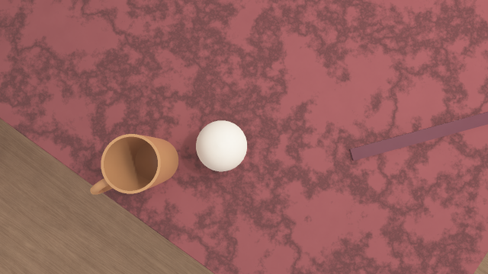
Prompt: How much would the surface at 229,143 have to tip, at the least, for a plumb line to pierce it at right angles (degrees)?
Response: 23°

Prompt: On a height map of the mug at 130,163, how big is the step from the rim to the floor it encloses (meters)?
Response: 0.088 m

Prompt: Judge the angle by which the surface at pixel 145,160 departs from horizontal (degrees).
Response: 0°

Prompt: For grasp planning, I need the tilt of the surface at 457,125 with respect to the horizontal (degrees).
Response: 0°

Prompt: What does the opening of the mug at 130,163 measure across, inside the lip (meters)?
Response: 0.064 m

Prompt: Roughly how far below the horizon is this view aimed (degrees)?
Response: 87°

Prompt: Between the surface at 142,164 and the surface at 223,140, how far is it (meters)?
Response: 0.149 m

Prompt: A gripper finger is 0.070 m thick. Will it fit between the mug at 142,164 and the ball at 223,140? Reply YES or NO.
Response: NO

